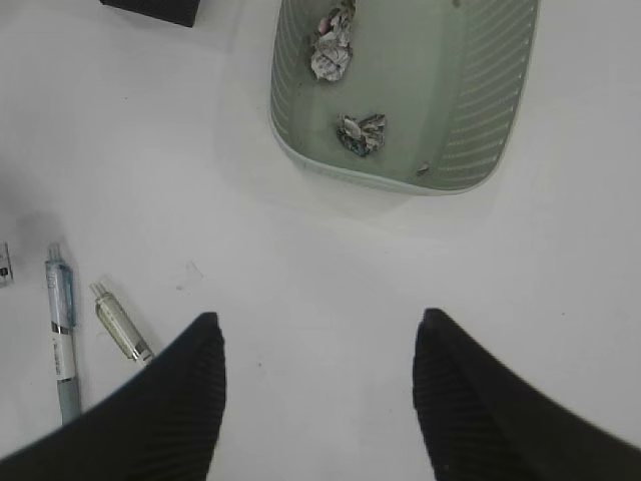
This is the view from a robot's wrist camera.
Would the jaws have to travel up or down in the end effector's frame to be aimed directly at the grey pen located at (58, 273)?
down
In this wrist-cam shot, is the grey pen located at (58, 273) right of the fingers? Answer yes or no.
No.
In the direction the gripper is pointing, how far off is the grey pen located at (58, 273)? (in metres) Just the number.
0.21
